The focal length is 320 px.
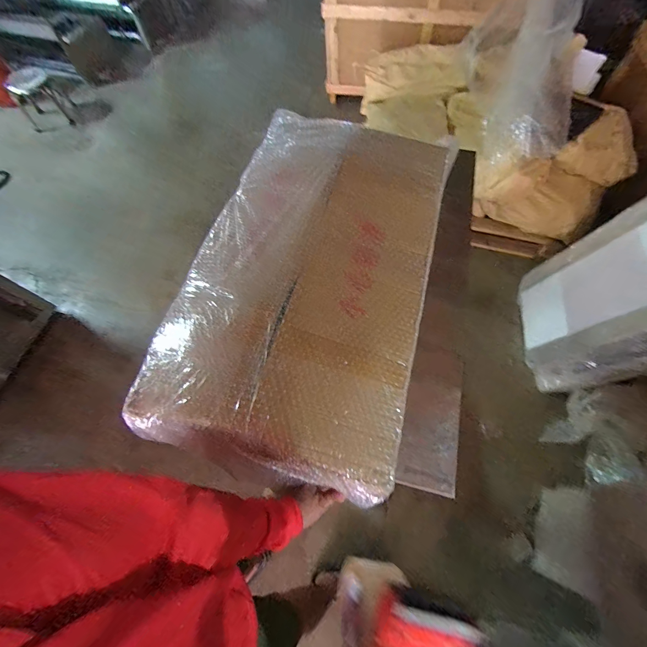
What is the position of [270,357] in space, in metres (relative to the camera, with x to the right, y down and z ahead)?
(-0.079, 0.051, 0.472)

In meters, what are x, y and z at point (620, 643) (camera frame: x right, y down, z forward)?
(0.699, 0.755, 0.743)

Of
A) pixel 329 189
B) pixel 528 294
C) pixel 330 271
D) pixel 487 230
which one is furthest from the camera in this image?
pixel 487 230

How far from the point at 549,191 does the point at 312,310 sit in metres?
1.517

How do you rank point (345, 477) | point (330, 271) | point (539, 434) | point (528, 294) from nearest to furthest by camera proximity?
point (345, 477), point (330, 271), point (539, 434), point (528, 294)

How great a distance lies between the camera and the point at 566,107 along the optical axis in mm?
1354

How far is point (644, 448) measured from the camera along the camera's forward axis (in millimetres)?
1153

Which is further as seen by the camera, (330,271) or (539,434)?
(539,434)

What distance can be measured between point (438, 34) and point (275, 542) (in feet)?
8.883

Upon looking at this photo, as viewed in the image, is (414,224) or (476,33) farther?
(476,33)

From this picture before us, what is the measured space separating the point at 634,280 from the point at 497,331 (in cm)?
52.6

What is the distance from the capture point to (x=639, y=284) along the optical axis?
1.116m

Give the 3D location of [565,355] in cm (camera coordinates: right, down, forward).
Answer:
(96.4, 12.6, 125.4)

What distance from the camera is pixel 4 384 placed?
161.8cm

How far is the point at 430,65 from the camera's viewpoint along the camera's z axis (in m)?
1.594

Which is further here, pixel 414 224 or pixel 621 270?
pixel 621 270

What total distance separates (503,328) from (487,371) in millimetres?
224

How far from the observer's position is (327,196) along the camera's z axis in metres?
0.622

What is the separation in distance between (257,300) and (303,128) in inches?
19.23

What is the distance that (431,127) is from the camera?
1.527 metres

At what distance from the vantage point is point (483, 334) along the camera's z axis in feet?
5.135

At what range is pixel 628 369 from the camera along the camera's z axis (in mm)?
1089

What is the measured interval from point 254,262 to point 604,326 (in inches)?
49.52
